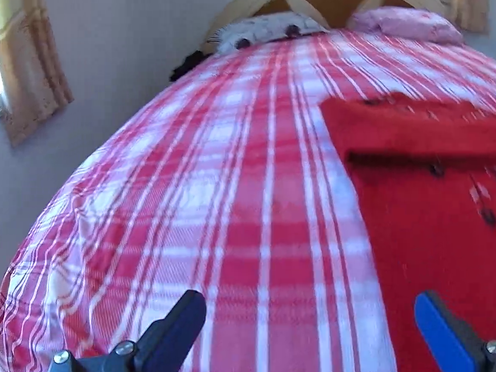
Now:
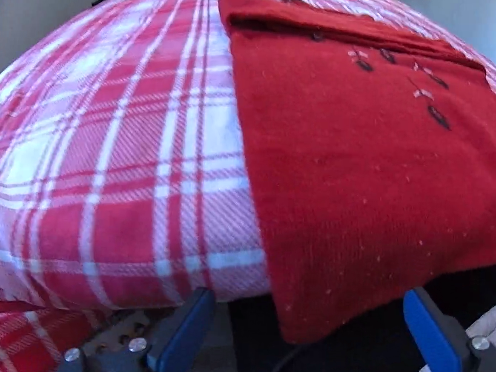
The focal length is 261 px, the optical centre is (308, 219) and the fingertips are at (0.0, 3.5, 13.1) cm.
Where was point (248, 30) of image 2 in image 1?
[368, 169]
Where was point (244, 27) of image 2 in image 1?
[362, 163]
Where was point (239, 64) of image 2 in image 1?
[376, 244]
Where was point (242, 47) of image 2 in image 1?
[372, 210]
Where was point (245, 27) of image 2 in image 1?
[363, 163]
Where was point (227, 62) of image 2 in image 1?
[360, 234]
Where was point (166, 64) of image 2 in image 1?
[295, 231]
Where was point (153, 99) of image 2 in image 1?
[297, 298]
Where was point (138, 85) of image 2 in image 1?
[272, 266]
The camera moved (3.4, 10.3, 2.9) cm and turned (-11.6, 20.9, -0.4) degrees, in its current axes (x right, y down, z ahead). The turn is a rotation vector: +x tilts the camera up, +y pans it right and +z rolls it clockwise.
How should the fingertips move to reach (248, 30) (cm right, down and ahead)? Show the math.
Same point in image 1: (368, 169)
Lens distortion: too large to triangulate
Depth by eye ≈ 22.0 cm
Right of the camera ≈ -6.4 cm
Down from the camera ≈ -20.2 cm
From the fingertips = (right, down, depth) − fingertips = (-6.4, -20.2, 22.0) − (0.0, 3.5, 13.1) = (-6.4, -23.7, 8.9) cm
Would closing now pinch that exact spot? no
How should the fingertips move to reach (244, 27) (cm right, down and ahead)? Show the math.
Same point in image 1: (362, 163)
Lens distortion: too large to triangulate
Depth by eye ≈ 21.9 cm
Right of the camera ≈ -6.9 cm
Down from the camera ≈ -20.8 cm
From the fingertips = (right, down, depth) − fingertips = (-6.9, -20.8, 21.9) − (0.0, 3.5, 13.1) = (-6.9, -24.3, 8.8) cm
Would closing now pinch that exact spot? no
